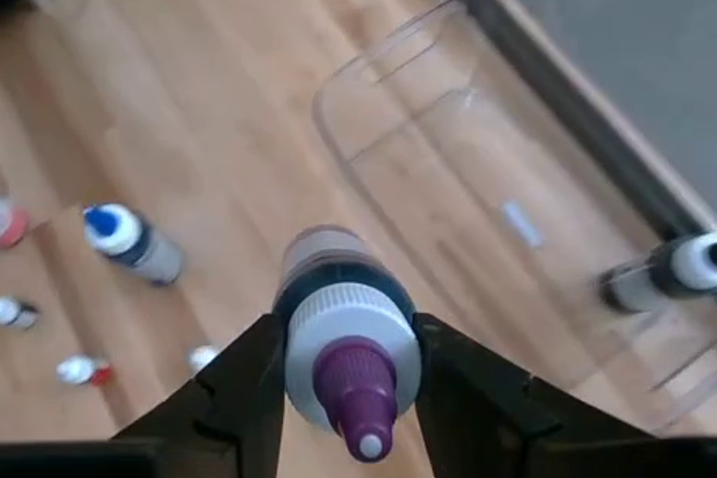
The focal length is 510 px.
Quick check: the blue-tipped bottle at (120,235) wider than 48 mm?
[a] Yes
[b] No
b
Find the distance between the blue-tipped bottle at (120,235) and the camera.
[a] 296 mm
[b] 121 mm
[c] 463 mm
[d] 190 mm
a
